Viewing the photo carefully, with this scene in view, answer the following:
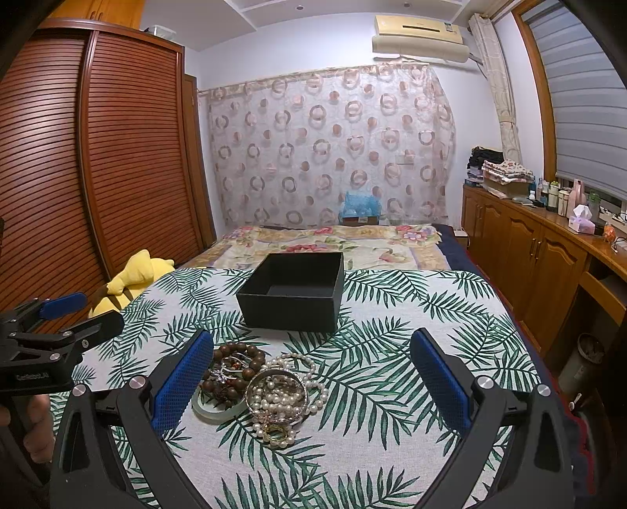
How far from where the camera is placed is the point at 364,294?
0.37 m

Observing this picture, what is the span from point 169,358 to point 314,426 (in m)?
0.17

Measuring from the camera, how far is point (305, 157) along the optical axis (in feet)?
6.66

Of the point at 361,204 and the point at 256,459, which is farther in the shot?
the point at 361,204

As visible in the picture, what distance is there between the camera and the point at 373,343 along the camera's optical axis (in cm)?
27.6

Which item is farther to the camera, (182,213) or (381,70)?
(381,70)

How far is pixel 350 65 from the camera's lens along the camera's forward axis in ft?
5.21

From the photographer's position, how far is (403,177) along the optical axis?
1.94m

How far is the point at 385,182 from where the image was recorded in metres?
2.01

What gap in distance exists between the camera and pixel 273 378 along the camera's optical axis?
0.22 meters

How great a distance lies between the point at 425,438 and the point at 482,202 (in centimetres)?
195.7

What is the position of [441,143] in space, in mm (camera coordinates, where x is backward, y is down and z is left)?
(-1710, -1061, -1134)

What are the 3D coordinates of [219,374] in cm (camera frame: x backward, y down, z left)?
(-22.5, 11.8, 9.9)

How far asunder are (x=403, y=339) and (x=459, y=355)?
0.244 feet

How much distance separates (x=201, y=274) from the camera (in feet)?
1.61

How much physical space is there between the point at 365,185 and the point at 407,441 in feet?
6.99

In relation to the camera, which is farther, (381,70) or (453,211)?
(453,211)
